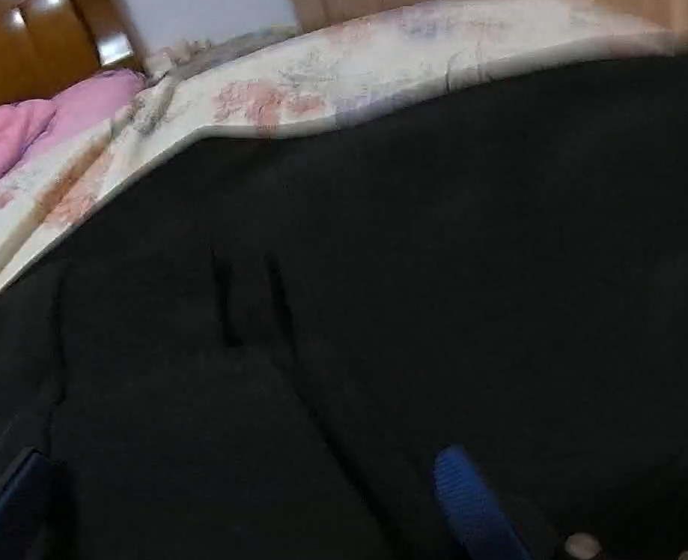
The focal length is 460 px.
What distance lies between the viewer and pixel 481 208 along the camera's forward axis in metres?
0.186

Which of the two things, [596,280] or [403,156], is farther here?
[403,156]

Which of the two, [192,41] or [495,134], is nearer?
[495,134]

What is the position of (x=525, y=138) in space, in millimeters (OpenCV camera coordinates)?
(94, -72, 215)

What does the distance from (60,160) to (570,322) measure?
43.9 centimetres

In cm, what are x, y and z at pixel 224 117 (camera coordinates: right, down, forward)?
(-8.8, -12.9, 33.9)

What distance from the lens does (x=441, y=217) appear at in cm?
18.5

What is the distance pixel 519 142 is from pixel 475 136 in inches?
0.91

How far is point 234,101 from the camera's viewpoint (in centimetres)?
35.8

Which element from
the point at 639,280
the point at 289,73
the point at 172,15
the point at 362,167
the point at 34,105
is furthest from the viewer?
the point at 172,15

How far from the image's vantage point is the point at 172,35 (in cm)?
151.0

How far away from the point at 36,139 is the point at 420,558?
122.7cm

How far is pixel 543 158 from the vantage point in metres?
0.203

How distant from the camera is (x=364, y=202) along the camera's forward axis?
196mm

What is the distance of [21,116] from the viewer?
0.998 metres

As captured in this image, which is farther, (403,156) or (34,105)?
(34,105)

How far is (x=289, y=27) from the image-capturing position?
1.623 metres

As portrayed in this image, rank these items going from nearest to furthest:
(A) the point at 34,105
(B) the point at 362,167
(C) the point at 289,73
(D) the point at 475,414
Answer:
(D) the point at 475,414
(B) the point at 362,167
(C) the point at 289,73
(A) the point at 34,105

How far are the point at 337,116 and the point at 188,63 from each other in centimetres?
143.5

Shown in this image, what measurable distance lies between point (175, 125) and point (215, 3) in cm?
151.4

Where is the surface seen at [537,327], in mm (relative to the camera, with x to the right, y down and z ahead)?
(66, 14, 146)

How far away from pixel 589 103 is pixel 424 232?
0.154m

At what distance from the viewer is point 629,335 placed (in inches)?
5.43
